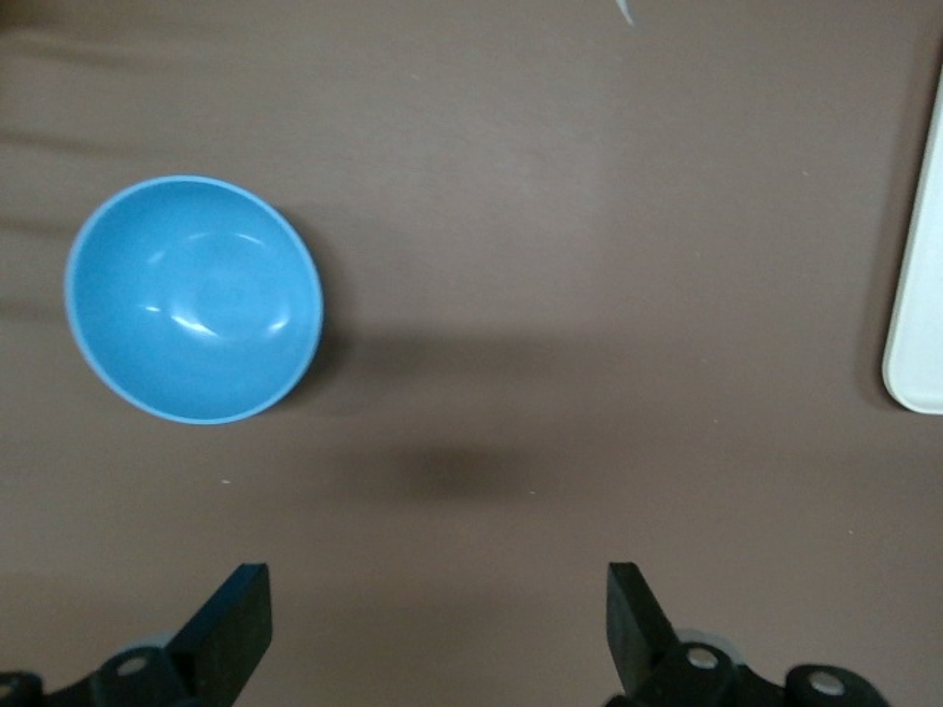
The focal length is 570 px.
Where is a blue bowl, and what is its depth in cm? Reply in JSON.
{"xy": [195, 302], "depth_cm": 34.8}
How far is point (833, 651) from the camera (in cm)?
42.5
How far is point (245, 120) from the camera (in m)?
0.341
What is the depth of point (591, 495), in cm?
39.4
